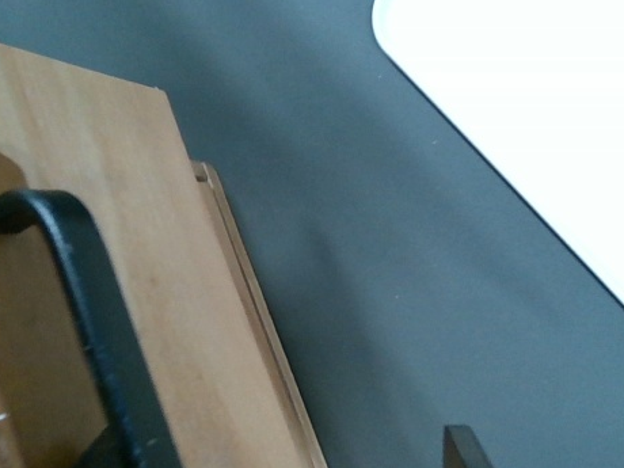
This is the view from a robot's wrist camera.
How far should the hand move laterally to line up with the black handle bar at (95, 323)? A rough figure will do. Looks like 4 centimeters left.
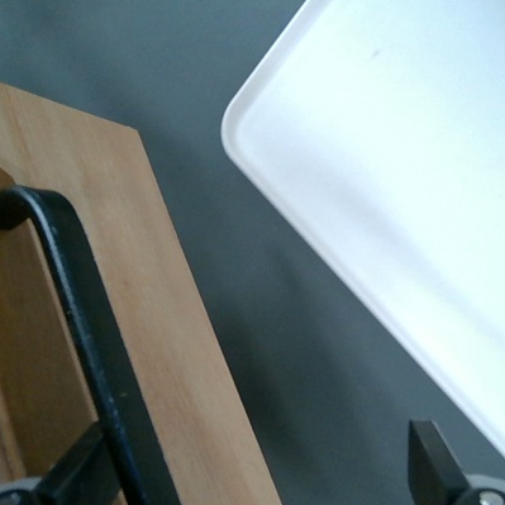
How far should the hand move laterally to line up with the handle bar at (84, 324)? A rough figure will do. Looks like 5 centimeters left.
